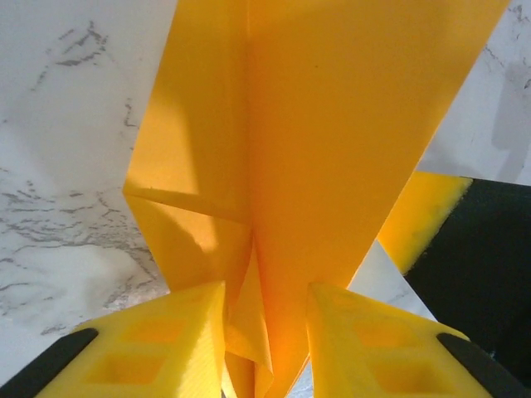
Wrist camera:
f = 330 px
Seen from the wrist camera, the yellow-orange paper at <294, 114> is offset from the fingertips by 6 mm to the right.
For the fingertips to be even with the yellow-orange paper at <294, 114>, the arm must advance 14 mm.
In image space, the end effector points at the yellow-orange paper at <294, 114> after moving up.
